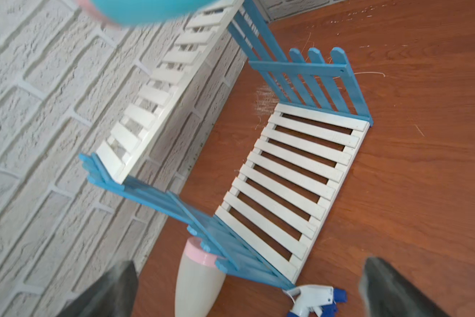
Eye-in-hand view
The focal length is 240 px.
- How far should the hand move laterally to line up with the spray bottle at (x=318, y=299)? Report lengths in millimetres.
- Should be 91 millimetres right.
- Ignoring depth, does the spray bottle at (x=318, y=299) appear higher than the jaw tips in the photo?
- No.
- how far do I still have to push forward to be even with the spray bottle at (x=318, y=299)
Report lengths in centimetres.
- About 13.6 centimetres, forward only.
